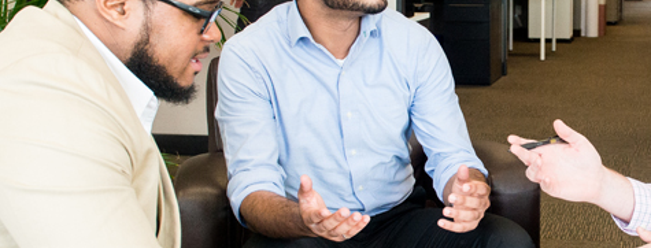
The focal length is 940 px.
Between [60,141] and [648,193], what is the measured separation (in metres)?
1.05

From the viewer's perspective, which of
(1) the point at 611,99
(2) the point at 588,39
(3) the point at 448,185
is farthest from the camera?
(2) the point at 588,39

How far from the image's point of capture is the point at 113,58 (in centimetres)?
128

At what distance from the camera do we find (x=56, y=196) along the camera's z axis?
106 centimetres

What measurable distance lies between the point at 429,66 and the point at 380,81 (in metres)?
0.12

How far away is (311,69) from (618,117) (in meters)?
4.09

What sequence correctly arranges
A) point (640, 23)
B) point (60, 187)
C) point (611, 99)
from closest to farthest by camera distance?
point (60, 187)
point (611, 99)
point (640, 23)

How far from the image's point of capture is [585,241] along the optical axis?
3.32 metres

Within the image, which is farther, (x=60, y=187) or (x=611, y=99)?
(x=611, y=99)

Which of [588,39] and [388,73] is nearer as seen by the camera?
[388,73]

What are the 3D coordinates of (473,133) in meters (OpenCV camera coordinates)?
(0.85, 0.06, 5.31)

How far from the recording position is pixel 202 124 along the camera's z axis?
4914mm

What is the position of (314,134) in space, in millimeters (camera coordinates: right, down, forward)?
(-22, 24, 2067)

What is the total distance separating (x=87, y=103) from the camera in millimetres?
1114

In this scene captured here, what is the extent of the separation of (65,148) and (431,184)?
1330mm

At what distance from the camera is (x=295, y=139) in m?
2.07

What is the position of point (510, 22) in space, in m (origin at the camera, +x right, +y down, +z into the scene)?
(1.88, -1.03, 9.37)

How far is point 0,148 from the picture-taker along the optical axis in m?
1.06

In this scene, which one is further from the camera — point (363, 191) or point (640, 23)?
point (640, 23)

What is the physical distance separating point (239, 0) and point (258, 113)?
5.92 ft

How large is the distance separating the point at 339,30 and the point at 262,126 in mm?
288

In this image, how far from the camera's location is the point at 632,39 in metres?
10.6

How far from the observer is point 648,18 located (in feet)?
44.8
